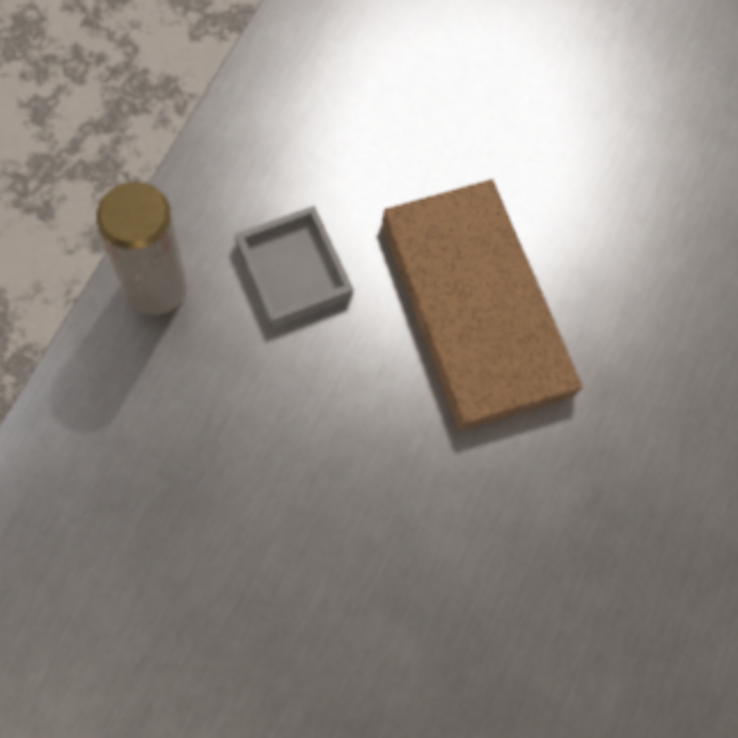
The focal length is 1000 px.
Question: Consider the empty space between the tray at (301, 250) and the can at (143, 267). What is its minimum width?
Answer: approximately 5 centimetres

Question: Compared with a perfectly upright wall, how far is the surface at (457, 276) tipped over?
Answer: approximately 90°

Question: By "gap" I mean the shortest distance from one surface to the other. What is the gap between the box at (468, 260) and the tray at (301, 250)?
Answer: approximately 4 centimetres

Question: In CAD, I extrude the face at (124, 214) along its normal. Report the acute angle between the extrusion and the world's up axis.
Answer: approximately 0°

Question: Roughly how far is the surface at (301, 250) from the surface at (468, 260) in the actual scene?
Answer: approximately 14 centimetres

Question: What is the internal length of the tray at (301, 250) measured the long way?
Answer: approximately 7 centimetres

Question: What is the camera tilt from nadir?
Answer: approximately 19°

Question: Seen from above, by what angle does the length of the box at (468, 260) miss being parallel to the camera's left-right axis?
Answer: approximately 71°

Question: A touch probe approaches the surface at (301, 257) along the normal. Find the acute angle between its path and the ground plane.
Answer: approximately 90°

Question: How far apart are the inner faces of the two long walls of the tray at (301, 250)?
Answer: approximately 6 centimetres

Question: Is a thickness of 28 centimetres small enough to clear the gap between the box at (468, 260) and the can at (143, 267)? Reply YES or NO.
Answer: NO

